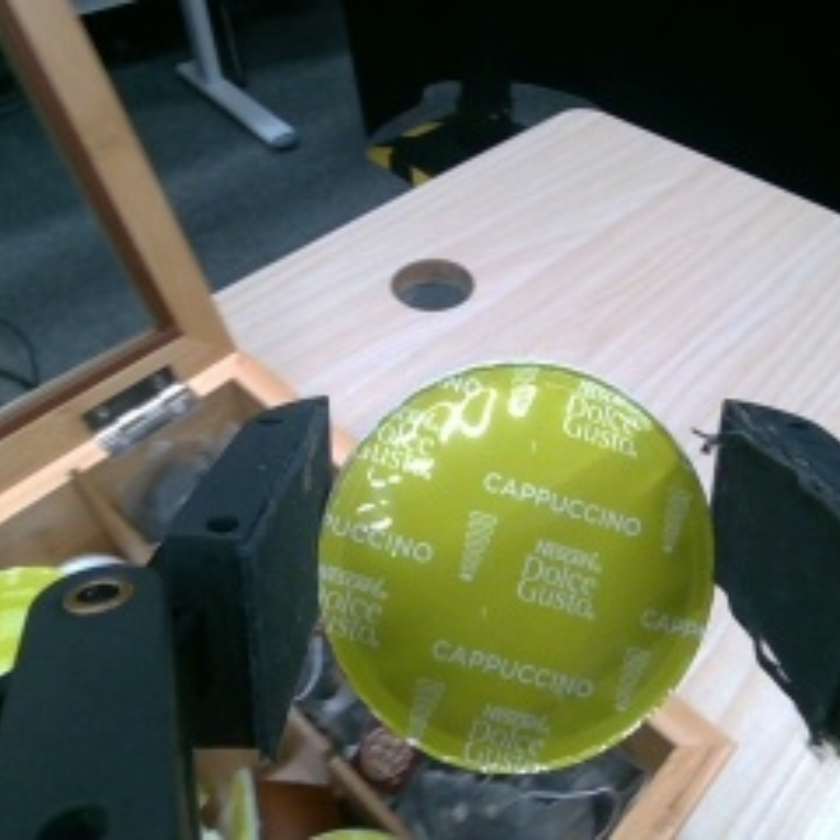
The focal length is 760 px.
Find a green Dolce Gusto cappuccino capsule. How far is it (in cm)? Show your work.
Pixel: (516, 547)
Endpoints: (516, 365), (516, 771)
Span in pixels = 771 - 365 = 406 px
True span ≈ 4.6 cm
Depth = focal length × true span / span in pixels = 760 × 4.6 / 406 = 8.6 cm
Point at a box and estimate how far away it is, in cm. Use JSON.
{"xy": [1, 498], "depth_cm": 26.4}
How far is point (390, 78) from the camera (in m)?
1.639
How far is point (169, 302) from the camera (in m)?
0.292
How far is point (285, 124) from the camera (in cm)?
181.3
